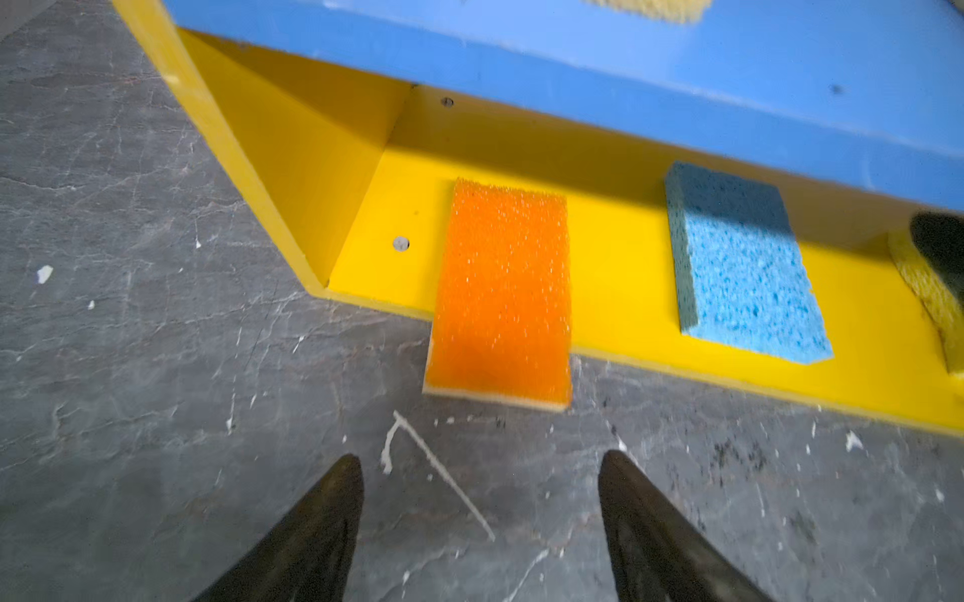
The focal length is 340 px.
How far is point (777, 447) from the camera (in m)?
0.184
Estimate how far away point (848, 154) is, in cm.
7.4
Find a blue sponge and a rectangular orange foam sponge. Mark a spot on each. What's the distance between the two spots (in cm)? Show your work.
Blue sponge: at (748, 304), depth ~ 19.0 cm
Rectangular orange foam sponge: at (500, 341), depth ~ 15.9 cm
Gap across the image ~ 14.2 cm
Depth gap = 19.0 - 15.9 = 3.1 cm
Distance = sqrt(gap across the image**2 + depth gap**2) = sqrt(14.2**2 + 3.1**2) = 14.5 cm
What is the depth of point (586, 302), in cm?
19.7
